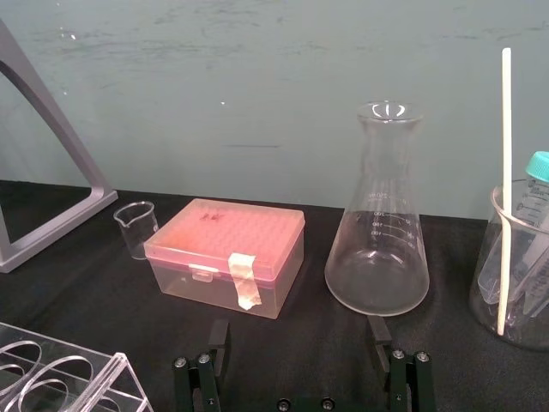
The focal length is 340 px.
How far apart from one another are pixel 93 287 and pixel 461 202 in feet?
2.00

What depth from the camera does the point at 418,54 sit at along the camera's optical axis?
527 mm

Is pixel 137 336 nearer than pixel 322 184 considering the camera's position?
Yes

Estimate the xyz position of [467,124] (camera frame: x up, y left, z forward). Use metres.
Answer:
(0.144, -0.316, 0.558)

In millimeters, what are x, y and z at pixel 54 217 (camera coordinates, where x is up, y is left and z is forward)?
(-8, 294, 441)

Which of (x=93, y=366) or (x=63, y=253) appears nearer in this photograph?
(x=93, y=366)

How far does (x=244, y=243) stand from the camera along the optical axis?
272mm

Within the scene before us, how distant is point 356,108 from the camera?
0.60 meters

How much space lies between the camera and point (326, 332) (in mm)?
253

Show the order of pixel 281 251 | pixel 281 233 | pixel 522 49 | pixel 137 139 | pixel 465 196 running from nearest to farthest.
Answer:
pixel 281 251, pixel 281 233, pixel 522 49, pixel 465 196, pixel 137 139

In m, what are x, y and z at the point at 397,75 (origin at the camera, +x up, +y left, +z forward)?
(0.222, -0.196, 0.551)

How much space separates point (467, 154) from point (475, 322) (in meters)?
0.42

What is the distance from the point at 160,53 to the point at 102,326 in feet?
1.81

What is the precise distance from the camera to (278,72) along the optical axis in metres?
0.60

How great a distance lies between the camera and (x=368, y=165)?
0.757 feet

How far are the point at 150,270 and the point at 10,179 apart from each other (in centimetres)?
93.4

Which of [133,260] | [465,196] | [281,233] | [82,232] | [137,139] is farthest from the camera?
[137,139]

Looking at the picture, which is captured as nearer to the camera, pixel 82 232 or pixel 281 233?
pixel 281 233

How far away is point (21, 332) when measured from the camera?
185 millimetres

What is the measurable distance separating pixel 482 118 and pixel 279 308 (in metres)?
0.49

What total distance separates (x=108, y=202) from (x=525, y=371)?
47.0cm

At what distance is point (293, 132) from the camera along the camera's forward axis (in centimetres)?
65.4

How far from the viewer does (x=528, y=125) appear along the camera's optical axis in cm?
53.3
